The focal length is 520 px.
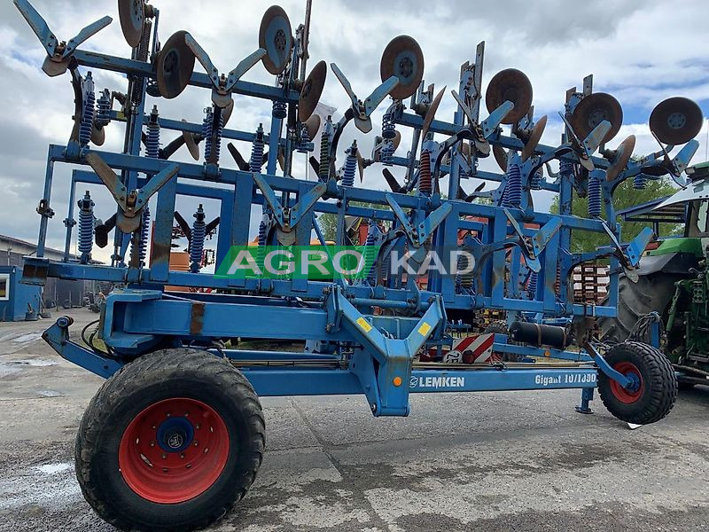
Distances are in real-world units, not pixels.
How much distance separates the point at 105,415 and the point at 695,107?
609cm

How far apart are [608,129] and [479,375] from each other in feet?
9.04

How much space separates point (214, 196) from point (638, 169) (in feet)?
13.8

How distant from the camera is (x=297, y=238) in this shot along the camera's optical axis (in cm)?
397

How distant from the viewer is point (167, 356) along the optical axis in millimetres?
2938

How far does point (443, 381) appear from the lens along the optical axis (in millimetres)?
4047

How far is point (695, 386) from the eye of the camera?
7551mm

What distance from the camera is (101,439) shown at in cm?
267

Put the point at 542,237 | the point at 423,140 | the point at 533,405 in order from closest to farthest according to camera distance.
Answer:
the point at 542,237 → the point at 423,140 → the point at 533,405

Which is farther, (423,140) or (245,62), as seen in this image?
(423,140)

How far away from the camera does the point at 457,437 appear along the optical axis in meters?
4.76

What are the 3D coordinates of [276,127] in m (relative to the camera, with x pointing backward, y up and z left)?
(-4.72, 1.25, 0.71)

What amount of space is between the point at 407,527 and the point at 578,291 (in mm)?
3412

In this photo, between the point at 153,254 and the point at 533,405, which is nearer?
the point at 153,254

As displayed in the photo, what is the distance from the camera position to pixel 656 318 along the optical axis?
635cm

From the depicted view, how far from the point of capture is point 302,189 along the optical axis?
4047mm

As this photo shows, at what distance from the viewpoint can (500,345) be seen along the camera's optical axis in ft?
17.4

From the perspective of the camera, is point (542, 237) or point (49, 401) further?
point (49, 401)

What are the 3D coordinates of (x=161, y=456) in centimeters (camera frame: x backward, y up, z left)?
(-296, -107, 109)

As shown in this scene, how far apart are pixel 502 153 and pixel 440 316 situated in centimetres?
317

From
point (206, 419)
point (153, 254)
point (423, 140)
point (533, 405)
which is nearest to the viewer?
point (206, 419)

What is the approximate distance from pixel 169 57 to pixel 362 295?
2.36 meters

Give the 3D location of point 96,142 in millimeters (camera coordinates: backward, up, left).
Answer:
(-4762, 1124, 2349)
